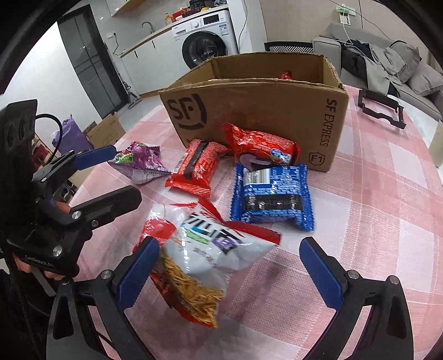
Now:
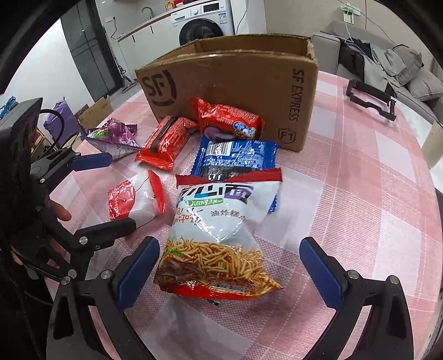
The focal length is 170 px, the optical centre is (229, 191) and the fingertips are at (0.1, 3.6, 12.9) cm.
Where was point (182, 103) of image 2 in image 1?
[212, 127]
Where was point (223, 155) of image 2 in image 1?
[263, 183]
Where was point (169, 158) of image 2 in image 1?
[205, 184]
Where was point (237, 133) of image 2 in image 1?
[274, 160]
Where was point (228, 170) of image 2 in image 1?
[271, 198]
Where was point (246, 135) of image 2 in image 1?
[282, 161]
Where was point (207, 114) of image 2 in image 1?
[243, 141]
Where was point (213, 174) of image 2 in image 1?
[257, 202]
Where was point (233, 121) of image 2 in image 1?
[270, 149]
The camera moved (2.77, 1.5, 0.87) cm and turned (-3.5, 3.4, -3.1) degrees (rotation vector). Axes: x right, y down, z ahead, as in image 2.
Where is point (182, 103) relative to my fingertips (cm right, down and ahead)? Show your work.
Match in image 1: (212, 127)
Lens distortion: too large to triangulate
Depth by eye ≈ 17.1 cm
Right of the camera ≈ -5.3 cm
Down from the camera ≈ -10.1 cm
From the fingertips = (right, down, depth) - fingertips = (-5.3, -10.1, 17.1) - (0.1, 3.6, 12.9) = (-5.4, -13.7, 4.2) cm
Would the fingertips close on that exact spot? no
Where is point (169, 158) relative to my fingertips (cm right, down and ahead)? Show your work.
Match in image 1: (205, 184)
Lens distortion: too large to triangulate
Depth by eye ≈ 16.9 cm
Right of the camera ≈ -6.2 cm
Down from the camera ≈ -3.5 cm
From the fingertips = (right, down, depth) - fingertips = (-6.2, -3.5, 16.9) - (0.1, 3.6, 12.9) = (-6.3, -7.1, 4.0) cm
Would the fingertips close on that exact spot? no
